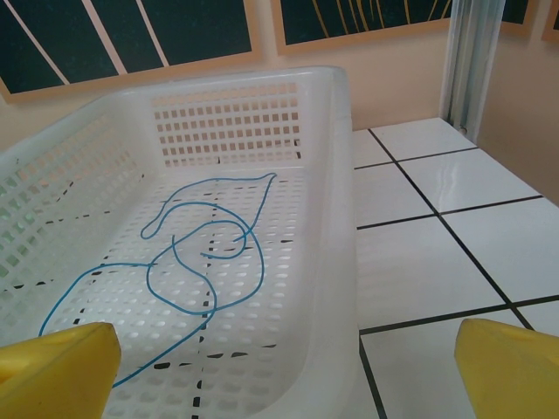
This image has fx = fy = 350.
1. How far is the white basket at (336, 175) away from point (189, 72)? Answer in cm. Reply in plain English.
Measured in 3D, the distance from the white basket at (336, 175) to point (189, 72) is 34.2 cm.
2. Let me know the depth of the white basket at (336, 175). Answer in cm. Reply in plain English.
From where the picture was taken, the white basket at (336, 175) is about 16.6 cm away.
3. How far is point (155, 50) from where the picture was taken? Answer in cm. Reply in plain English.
Seen from the camera, point (155, 50) lies at a depth of 41.6 cm.
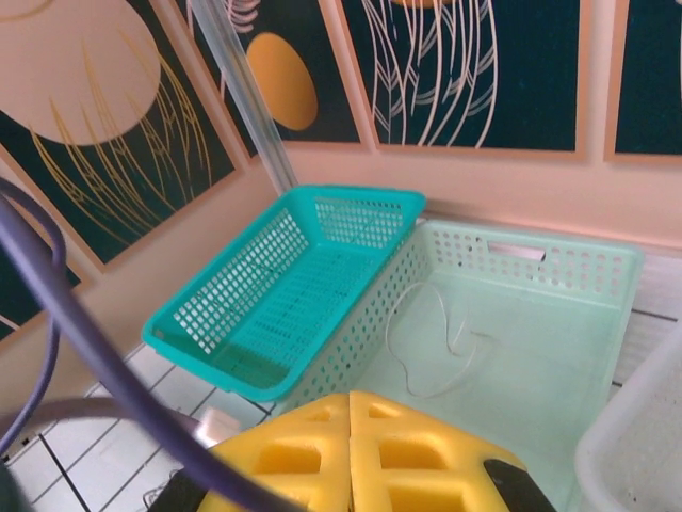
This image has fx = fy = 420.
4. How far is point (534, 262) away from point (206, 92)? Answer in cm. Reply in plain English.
Measured in 3D, the distance from point (534, 262) to point (206, 92) is 63.9 cm.
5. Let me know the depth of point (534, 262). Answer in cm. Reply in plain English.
From where the picture was taken, point (534, 262) is about 49.5 cm away.
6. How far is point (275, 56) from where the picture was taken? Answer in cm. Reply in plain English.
Seen from the camera, point (275, 56) lies at a depth of 73.7 cm.
